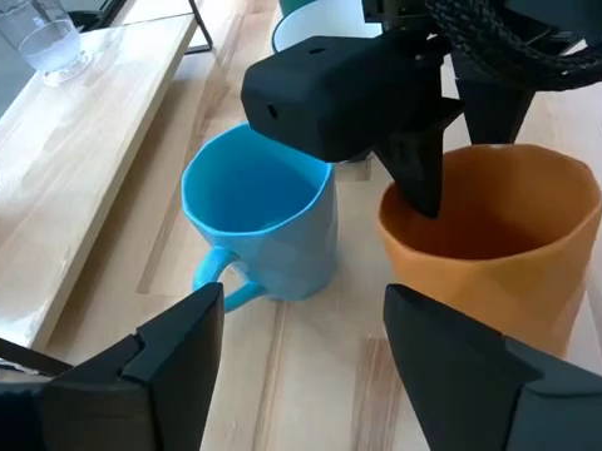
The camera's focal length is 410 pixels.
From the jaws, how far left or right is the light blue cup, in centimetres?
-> left 1.8 cm
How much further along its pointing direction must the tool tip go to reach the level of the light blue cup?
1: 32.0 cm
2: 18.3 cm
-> 2
